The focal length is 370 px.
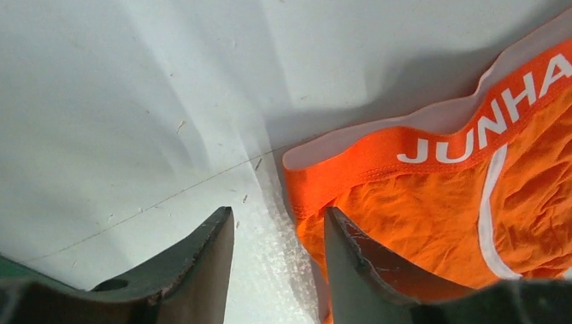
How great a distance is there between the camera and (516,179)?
0.209 meters

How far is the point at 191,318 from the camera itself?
79 millimetres

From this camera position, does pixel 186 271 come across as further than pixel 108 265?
No

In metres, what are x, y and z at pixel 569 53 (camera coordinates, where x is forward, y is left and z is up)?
(0.166, -0.128, 0.049)

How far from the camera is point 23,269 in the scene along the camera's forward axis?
15.3 cm

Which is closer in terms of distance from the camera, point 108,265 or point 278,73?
point 278,73

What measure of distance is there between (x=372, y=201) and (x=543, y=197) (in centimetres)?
11.8

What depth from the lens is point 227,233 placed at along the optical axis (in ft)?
0.422

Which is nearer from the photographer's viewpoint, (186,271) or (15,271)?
(186,271)

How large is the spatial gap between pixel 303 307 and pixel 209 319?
0.144m

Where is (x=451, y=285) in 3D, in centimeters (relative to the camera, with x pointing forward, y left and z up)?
(7.4, -3.4, -2.5)

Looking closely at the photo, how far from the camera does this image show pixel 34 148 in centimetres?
13.1

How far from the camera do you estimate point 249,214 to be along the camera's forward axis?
176 mm

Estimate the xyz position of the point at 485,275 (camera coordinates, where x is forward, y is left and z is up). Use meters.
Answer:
(0.247, -0.135, -0.077)

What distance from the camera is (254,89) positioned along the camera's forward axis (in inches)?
5.62

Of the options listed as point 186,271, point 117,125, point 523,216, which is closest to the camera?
point 186,271

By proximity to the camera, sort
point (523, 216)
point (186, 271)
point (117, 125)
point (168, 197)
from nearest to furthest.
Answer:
point (186, 271) < point (117, 125) < point (168, 197) < point (523, 216)

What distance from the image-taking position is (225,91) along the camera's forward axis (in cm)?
14.0

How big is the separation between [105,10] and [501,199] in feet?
0.716

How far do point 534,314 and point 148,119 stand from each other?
132 millimetres

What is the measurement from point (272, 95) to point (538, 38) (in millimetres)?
123

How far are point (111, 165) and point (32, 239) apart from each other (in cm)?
4.9

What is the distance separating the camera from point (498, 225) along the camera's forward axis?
0.227 metres
